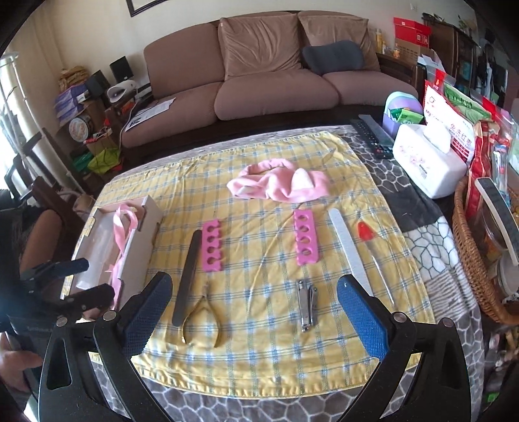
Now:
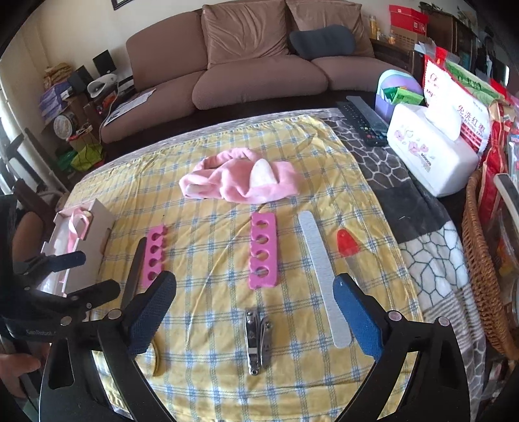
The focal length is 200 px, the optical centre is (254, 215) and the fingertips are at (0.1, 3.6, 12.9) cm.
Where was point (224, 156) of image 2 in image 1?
[265, 165]
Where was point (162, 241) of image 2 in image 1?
[218, 232]
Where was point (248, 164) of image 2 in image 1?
[290, 172]
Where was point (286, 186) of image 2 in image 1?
[320, 189]
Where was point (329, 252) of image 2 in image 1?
[353, 237]
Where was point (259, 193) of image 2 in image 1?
[299, 195]
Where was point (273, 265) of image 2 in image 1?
[314, 247]
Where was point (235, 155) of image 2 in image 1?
[275, 164]
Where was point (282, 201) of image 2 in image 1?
[315, 201]
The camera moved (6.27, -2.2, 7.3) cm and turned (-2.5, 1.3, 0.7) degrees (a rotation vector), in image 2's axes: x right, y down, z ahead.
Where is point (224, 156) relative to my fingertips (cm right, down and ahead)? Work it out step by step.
Match in image 1: (265, 165)
Lens distortion: small
With the camera's turn undone = (265, 165) rotated by (2.5, -1.3, -0.7) degrees = (260, 156)
Shift in x = 260 - 224 = 36 px
Pixels from centre = 260 - 254 = 6 px
Depth = (focal length * move right - pixels from centre * move ahead) / shift = (200 * 6.27 - 6 * 7.3) / 36 = (1254 - 43.8) / 36 = 1210.2 / 36 = 33.6 cm
Right of the camera: about -5.2 cm
Down from the camera: about -10.3 cm
From the fingertips = (right, down, depth) - fingertips = (-5.2, -10.3, 33.6) - (0.1, 3.6, 12.9) = (-5.3, -13.9, 20.7) cm
Is that point where the fingertips would close? no
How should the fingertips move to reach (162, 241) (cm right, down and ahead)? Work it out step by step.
Match in image 1: (218, 232)
Lens distortion: too large to triangulate
Estimated depth: about 26.2 cm
Right of the camera: about -13.2 cm
Down from the camera: about 3.7 cm
From the fingertips = (right, down, depth) - fingertips = (-13.2, 3.7, 26.2) - (0.1, 3.6, 12.9) = (-13.3, 0.1, 13.3) cm
Is that point where the fingertips would close? no
